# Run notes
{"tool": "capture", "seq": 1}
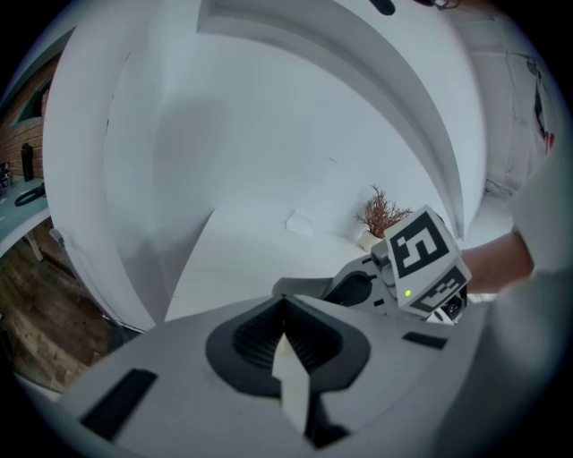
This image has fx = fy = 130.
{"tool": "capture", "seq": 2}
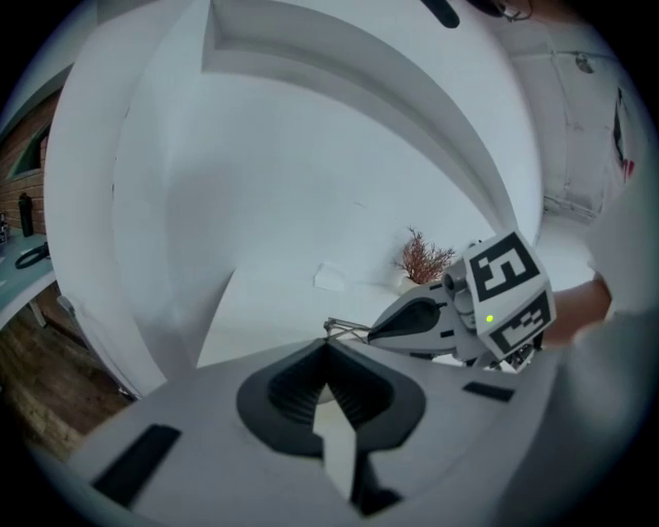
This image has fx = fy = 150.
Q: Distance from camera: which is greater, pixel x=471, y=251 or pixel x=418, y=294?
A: Pixel x=418, y=294
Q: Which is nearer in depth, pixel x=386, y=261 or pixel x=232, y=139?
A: Pixel x=232, y=139
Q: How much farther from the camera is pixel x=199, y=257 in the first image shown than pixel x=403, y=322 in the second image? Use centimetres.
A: 4.7 centimeters
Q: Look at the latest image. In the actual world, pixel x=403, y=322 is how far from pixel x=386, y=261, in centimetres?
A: About 47.0 centimeters
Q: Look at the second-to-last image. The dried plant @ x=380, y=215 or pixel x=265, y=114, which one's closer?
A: Pixel x=265, y=114
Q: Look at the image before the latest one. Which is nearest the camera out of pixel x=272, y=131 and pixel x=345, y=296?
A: Pixel x=345, y=296
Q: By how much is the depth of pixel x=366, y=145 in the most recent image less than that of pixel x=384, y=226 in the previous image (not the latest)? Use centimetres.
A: 9.5 centimeters
